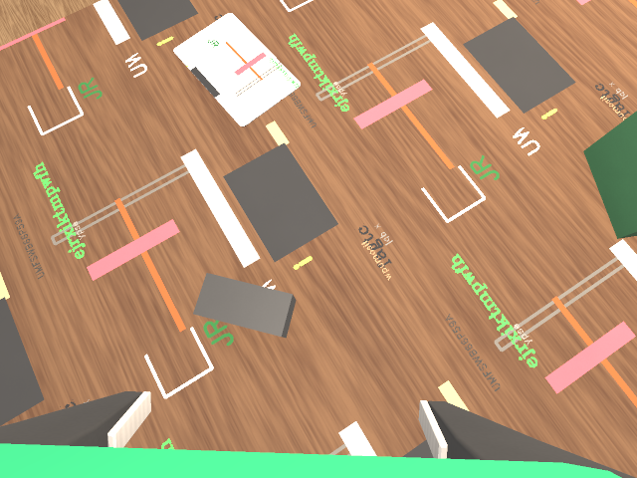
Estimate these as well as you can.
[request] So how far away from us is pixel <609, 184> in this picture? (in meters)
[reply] 0.24 m
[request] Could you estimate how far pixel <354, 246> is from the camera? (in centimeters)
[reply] 24 cm
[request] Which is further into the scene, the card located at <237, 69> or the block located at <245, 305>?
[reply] the card
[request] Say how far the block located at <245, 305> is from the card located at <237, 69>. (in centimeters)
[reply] 18 cm
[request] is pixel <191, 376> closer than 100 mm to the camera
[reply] no
